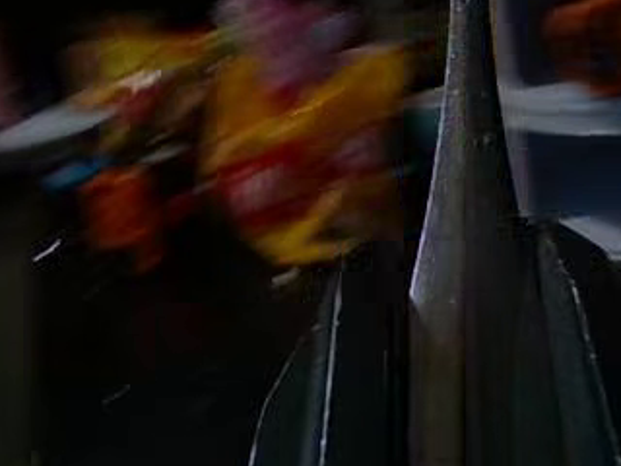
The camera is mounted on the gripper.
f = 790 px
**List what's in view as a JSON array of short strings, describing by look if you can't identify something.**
["dark tapered gripper part", "blurry yellow and red object", "blurry orange object", "blurry pale surface"]

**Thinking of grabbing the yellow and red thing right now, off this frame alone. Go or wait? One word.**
Wait

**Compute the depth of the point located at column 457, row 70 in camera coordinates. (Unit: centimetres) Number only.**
11.6

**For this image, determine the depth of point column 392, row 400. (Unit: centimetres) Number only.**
7.8

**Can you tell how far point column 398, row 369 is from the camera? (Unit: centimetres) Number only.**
8.5

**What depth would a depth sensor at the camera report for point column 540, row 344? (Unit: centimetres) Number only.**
9.1

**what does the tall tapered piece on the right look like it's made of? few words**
Dark metal or plastic, hard to tell

